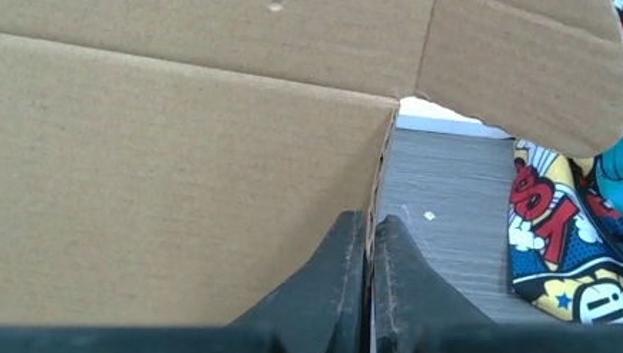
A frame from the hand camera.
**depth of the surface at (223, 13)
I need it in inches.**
I'd say 5.8 in.

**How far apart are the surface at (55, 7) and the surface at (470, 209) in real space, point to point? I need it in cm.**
Best guess: 36.2 cm.

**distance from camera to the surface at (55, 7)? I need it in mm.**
Approximately 150 mm.

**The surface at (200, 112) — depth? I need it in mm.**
It's 160 mm away.

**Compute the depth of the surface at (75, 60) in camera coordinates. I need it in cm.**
Estimated at 15.5 cm.

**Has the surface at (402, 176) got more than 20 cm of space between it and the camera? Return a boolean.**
True

